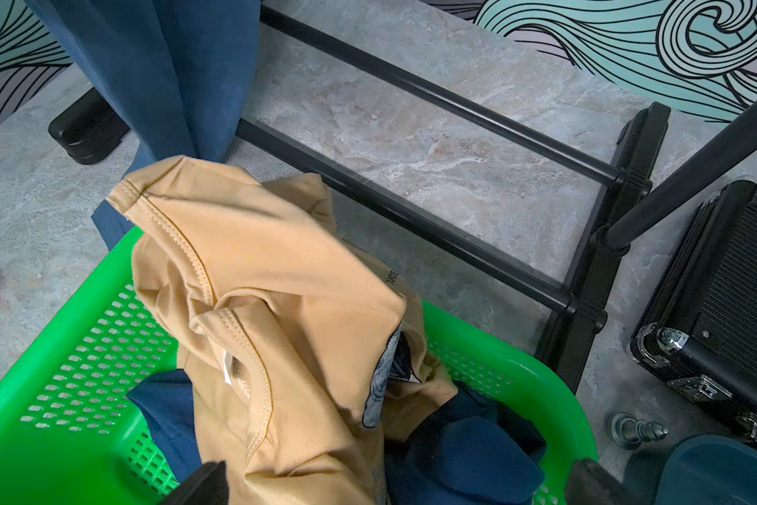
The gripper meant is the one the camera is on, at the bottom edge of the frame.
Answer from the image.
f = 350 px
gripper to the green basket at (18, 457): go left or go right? left
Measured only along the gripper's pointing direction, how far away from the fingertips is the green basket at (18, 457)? 10.0 cm
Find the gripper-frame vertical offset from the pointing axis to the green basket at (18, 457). 12.1 cm down
